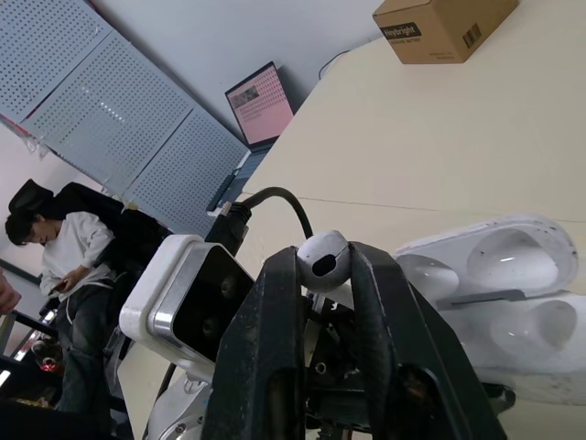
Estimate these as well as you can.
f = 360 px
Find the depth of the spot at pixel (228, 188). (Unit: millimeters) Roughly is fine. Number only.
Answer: 1330
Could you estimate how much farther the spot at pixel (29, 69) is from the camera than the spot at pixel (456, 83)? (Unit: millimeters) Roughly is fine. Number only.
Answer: 677
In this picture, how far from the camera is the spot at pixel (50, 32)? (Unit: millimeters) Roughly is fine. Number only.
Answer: 1132
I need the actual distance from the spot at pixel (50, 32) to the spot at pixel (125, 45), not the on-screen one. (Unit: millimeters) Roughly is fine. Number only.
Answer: 220
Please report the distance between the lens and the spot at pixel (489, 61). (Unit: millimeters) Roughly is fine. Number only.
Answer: 420
